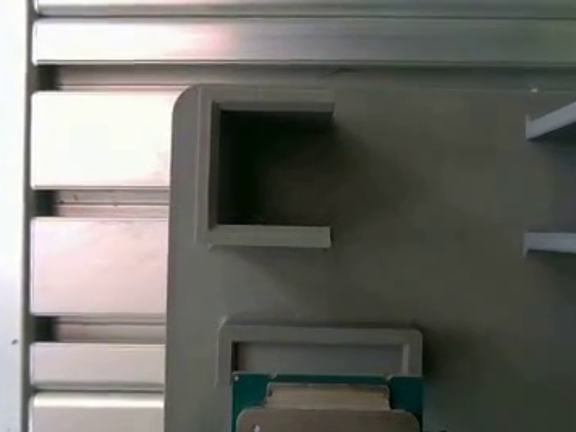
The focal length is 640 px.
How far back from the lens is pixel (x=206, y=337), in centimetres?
~19.4 centimetres
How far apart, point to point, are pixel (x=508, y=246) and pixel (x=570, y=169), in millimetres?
~30 millimetres
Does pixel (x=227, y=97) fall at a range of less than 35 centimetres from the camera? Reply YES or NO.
YES
